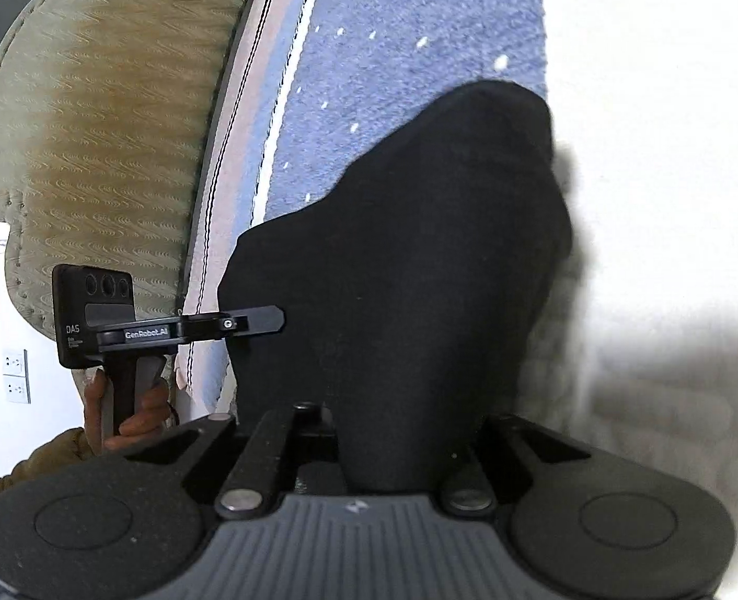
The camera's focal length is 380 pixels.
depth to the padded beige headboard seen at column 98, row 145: 81.1 cm.
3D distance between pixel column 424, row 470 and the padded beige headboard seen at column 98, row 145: 114.5 cm.
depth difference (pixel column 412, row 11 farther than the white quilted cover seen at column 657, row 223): 12.4 cm.
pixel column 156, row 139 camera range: 89.4 cm.
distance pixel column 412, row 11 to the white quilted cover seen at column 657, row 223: 22.9 cm.
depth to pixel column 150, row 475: 5.7 cm.
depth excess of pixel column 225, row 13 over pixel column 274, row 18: 32.9 cm.
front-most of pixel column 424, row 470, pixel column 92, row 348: Pixel column 424, row 470.
